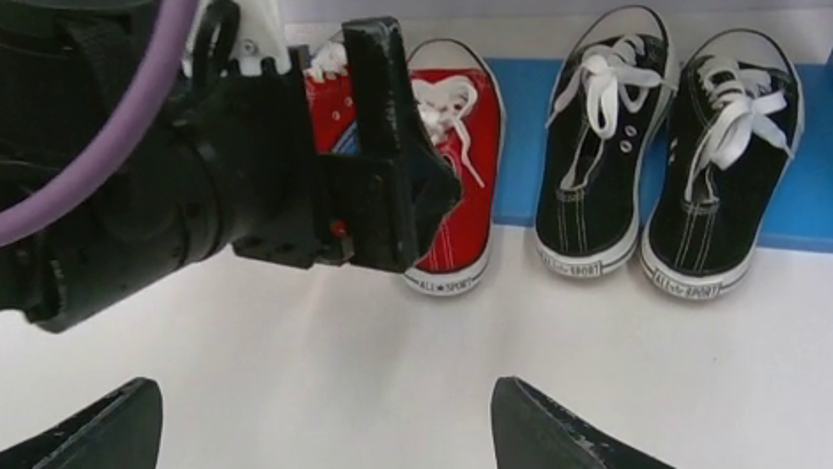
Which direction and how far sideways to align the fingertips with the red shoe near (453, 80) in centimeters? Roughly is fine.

9 cm right.

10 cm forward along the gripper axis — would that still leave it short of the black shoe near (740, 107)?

Yep.

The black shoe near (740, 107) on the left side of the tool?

Nope.

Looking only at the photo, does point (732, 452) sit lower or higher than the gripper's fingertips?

Lower.

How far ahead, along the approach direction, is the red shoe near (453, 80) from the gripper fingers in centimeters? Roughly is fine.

39 cm.

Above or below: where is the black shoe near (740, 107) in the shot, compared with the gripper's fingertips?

Above.

